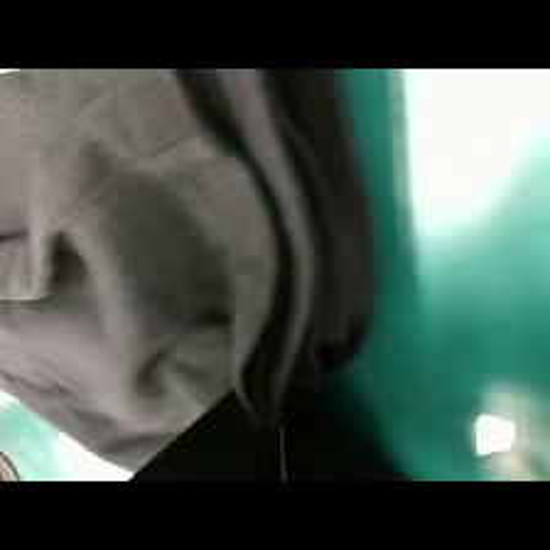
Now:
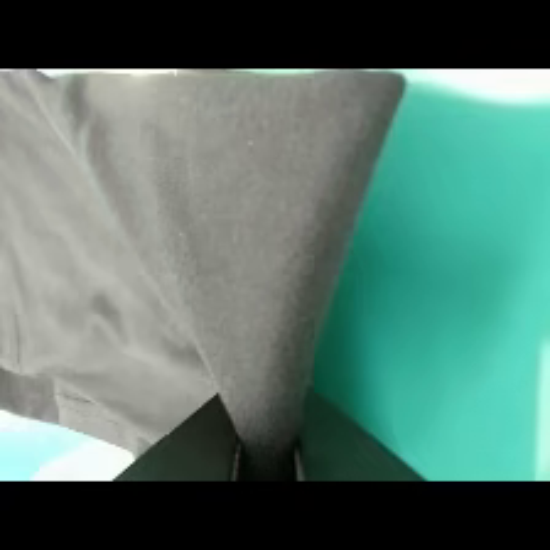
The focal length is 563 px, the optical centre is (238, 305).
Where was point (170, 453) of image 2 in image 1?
on the gripper
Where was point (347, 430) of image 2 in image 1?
on the gripper
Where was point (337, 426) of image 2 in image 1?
on the gripper
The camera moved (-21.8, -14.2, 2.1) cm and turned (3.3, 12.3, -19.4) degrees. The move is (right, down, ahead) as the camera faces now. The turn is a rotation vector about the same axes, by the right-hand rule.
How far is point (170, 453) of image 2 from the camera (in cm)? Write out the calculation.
Match in image 1: it moves with the camera, so can't triangulate
Estimated depth ~ 11.2 cm
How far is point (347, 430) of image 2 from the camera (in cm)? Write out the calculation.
Match in image 1: it moves with the camera, so can't triangulate
Estimated depth ~ 12.8 cm
